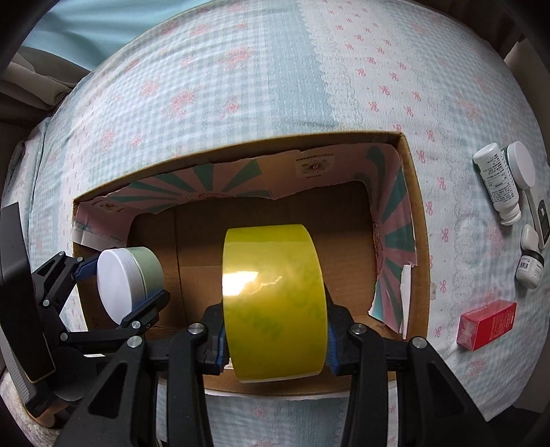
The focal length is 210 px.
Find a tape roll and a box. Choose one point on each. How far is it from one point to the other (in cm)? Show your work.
Tape roll: pixel (273, 291), depth ≈ 8.5 cm
Box: pixel (417, 220), depth ≈ 10.4 cm
Gap across the image ≈ 9.1 cm
Depth gap = 10.4 - 8.5 = 1.9 cm
Distance = √(gap across the image² + depth gap²) = √(9.1² + 1.9²) = 9.3 cm
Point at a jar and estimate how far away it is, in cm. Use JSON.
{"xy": [126, 285], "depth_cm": 13.4}
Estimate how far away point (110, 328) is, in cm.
17.2
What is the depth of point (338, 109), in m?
0.20
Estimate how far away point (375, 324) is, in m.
0.17
